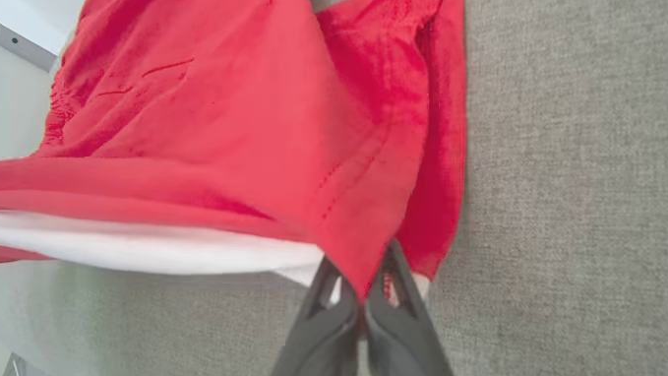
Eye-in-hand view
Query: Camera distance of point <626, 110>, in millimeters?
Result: 142 millimetres
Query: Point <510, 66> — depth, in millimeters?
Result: 178 millimetres
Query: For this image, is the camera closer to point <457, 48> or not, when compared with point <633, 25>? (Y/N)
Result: N
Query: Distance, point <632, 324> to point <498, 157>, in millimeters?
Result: 70 millimetres
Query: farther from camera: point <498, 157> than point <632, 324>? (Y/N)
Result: Y
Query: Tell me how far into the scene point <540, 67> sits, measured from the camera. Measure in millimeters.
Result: 169 millimetres
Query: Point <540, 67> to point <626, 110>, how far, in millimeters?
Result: 36 millimetres
